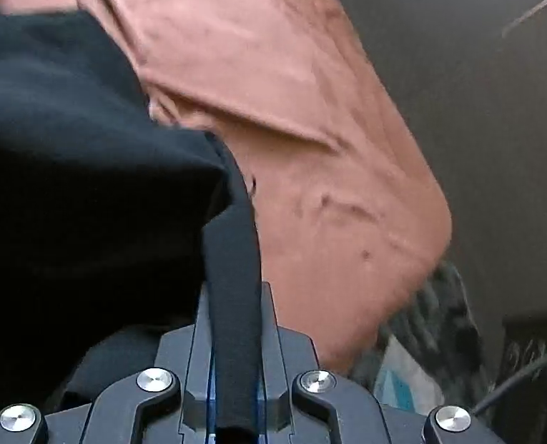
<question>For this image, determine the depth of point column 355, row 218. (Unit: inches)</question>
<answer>15.3 in.</answer>
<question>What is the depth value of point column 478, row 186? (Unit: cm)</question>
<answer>126.5 cm.</answer>
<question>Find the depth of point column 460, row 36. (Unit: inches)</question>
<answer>46.6 in.</answer>
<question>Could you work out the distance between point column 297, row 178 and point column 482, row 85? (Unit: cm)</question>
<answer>110.0 cm.</answer>
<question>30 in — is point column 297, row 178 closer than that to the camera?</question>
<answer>Yes.</answer>
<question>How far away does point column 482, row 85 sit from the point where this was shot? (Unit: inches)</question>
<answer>46.6 in.</answer>
